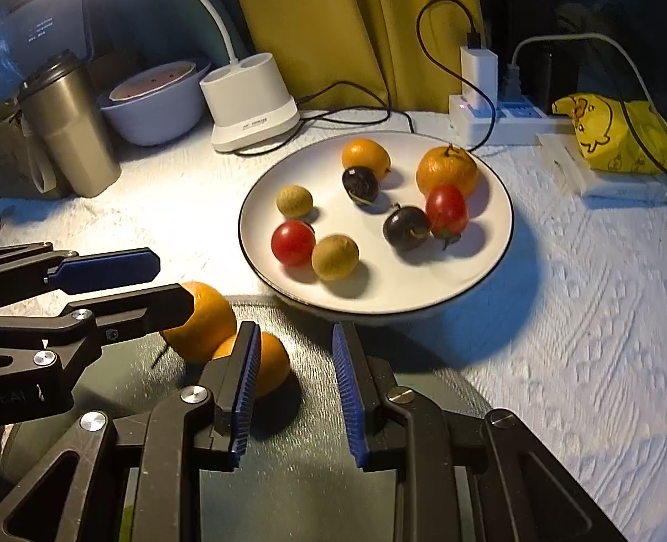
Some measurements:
Hey, which is nearer the camera, the surface at (104,386) or the surface at (216,374)? -> surface at (216,374)
What's the camera-distance offset of the surface at (553,235) beyond the surface at (88,388) (cm)? -> 3.9
The surface at (392,246): less than 33 centimeters from camera? Reply YES or NO. -> YES.
